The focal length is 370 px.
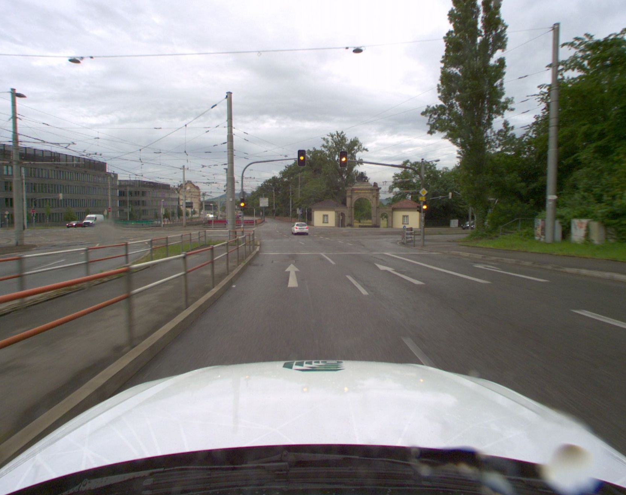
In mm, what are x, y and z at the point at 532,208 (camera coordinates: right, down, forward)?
(19060, -3360, 31857)

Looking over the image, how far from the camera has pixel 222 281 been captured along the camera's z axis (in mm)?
9595

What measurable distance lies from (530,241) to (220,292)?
21.2m

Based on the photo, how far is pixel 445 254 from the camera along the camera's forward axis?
63.0ft

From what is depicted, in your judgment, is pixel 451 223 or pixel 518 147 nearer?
pixel 518 147

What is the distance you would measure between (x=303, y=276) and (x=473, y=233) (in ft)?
73.9

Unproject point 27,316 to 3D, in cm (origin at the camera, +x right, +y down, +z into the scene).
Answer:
(-478, 114, 615)

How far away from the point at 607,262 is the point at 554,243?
274 inches

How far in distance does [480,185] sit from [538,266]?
1782 cm

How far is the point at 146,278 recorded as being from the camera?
1050cm

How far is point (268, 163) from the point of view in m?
23.4

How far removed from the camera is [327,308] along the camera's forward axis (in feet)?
23.3

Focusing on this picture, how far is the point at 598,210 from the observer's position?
16.2m

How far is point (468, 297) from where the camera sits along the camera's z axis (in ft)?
25.6

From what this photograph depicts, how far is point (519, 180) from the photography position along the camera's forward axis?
2799 cm

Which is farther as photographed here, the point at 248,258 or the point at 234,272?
the point at 248,258

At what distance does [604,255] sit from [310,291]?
11382mm

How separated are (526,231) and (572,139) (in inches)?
390

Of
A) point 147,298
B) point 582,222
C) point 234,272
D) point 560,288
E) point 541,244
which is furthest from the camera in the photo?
point 541,244

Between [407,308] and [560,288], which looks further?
[560,288]

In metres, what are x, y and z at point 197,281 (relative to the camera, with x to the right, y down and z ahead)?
(-3.05, 0.88, 9.73)

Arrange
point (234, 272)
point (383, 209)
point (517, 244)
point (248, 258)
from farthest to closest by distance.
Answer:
point (383, 209) > point (517, 244) > point (248, 258) > point (234, 272)

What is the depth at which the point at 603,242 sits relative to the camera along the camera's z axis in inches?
648
